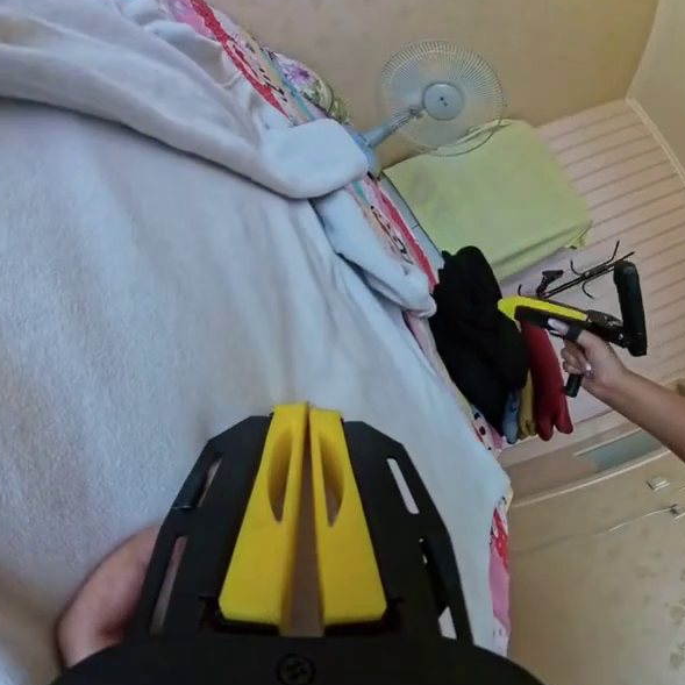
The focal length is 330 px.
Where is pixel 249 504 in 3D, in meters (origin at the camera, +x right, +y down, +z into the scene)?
(-0.024, 0.041, 0.076)

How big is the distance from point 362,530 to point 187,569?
0.141ft

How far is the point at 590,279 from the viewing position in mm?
2099

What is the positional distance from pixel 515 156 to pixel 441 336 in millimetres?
2127

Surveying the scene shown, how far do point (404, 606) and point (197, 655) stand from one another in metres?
0.04

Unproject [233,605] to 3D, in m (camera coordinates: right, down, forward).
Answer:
(-0.022, 0.052, 0.050)

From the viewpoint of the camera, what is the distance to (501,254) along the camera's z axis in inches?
83.26

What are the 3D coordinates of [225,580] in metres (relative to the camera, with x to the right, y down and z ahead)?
(-0.025, 0.050, 0.055)

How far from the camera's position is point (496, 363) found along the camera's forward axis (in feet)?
2.32

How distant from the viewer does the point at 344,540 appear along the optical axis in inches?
2.69

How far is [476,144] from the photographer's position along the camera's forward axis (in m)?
2.10

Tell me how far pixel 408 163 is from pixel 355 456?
8.366 ft

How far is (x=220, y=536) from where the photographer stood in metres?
0.07

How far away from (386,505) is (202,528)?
49mm

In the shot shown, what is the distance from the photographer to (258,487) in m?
0.08

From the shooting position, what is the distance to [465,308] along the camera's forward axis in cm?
71.0

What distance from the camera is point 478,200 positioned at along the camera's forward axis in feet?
6.95
